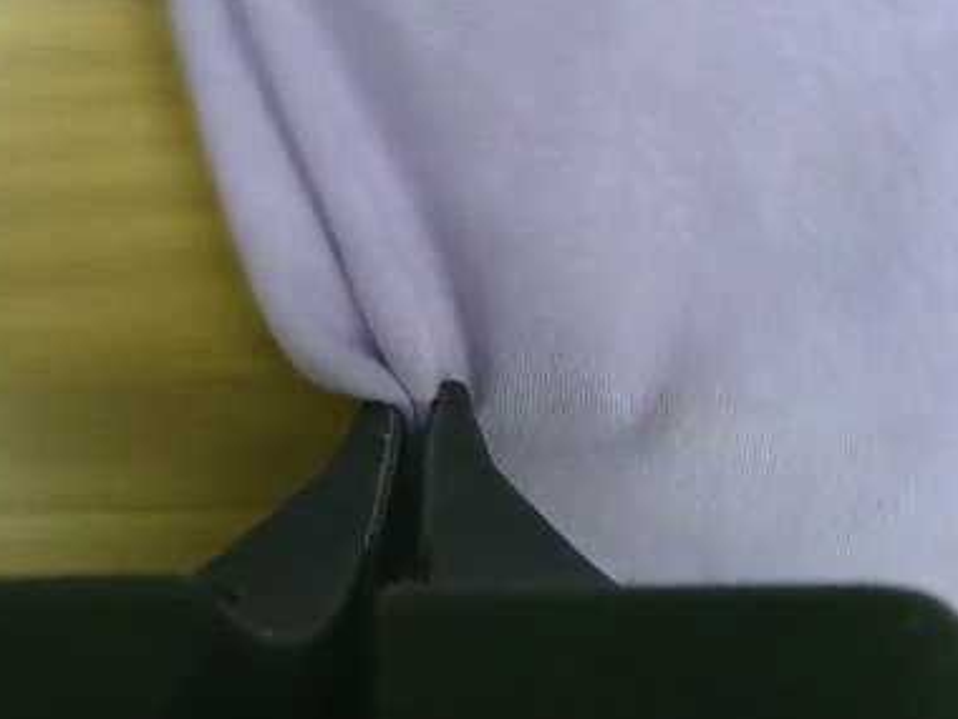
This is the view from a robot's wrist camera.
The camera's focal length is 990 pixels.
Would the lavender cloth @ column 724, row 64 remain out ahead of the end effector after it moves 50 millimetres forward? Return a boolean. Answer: false
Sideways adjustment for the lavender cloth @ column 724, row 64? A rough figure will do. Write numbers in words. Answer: right forty-six millimetres
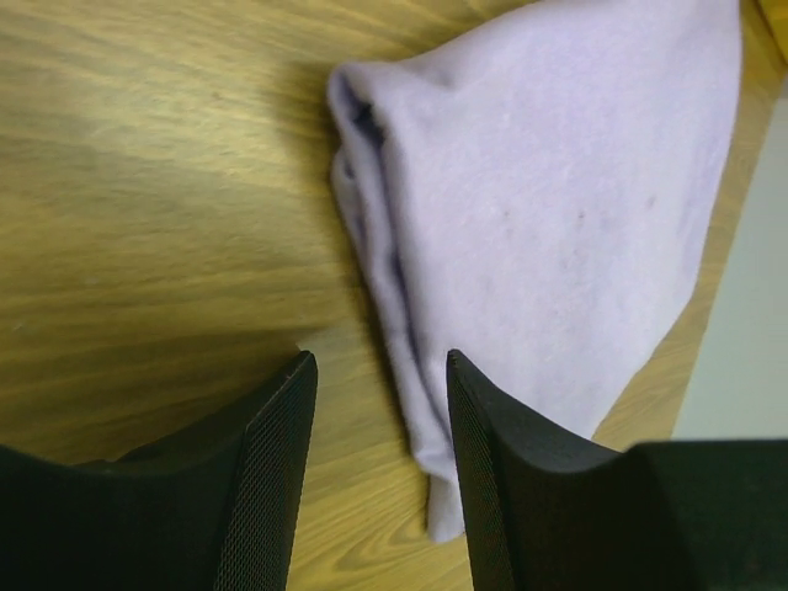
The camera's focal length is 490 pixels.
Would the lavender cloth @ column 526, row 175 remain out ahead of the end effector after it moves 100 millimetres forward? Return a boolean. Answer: false
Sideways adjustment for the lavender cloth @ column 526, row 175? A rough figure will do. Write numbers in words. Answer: right fifty-three millimetres
